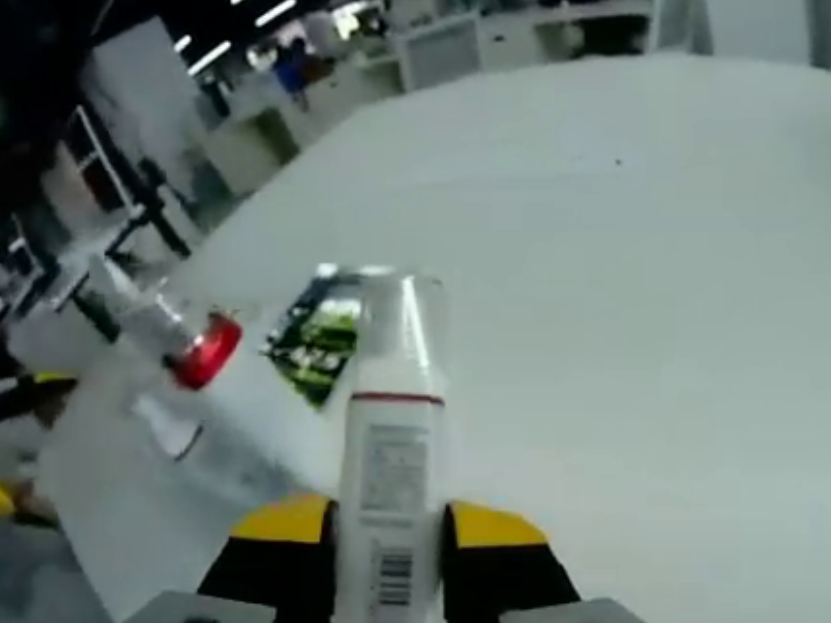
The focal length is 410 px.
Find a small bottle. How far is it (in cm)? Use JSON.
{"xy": [392, 502], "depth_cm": 9.6}
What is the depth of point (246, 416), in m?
0.178
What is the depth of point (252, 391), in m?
0.180
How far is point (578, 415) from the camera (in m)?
0.212
